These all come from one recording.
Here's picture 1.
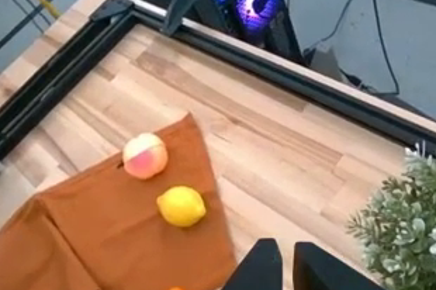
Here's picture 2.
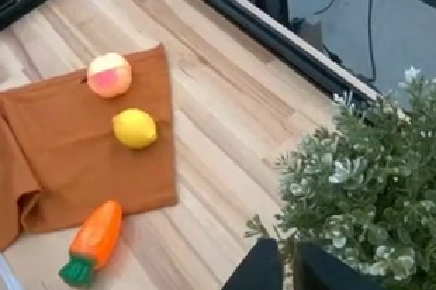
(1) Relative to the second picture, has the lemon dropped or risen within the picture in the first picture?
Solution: Dropped
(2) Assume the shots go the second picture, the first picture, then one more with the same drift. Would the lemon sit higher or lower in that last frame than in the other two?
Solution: Lower
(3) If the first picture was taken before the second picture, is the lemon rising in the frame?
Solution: Yes
